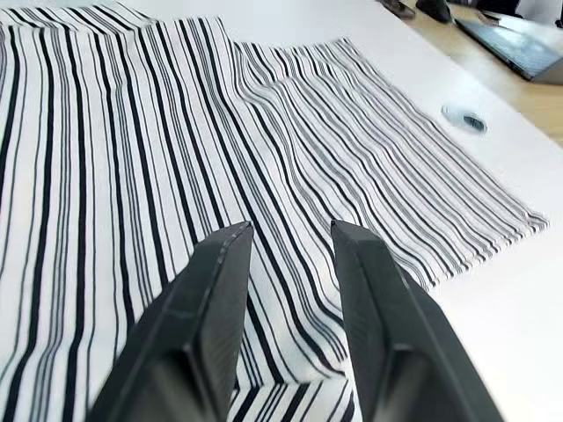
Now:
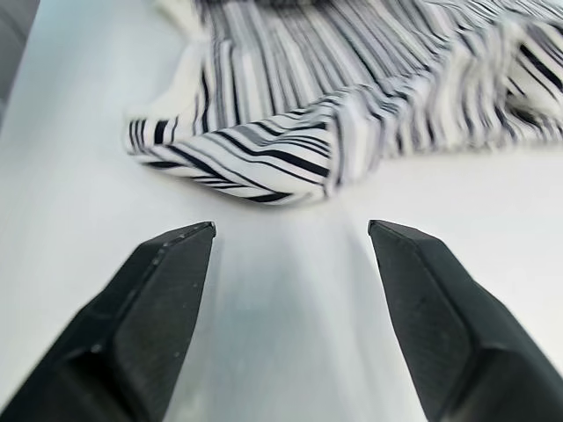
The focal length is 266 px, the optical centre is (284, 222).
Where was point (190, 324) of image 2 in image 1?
on the gripper
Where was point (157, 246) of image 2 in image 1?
on the gripper
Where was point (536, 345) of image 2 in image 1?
on the gripper
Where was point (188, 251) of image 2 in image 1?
on the gripper
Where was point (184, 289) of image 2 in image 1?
on the gripper
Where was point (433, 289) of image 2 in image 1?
on the gripper
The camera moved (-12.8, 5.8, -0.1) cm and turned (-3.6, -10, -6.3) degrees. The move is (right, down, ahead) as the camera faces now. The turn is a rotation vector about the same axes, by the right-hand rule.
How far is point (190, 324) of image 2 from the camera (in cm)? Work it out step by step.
Match in image 1: it moves with the camera, so can't triangulate
Depth by eye ≈ 8.2 cm
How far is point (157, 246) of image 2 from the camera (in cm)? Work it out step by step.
Match in image 1: it moves with the camera, so can't triangulate
Depth by eye ≈ 7.2 cm
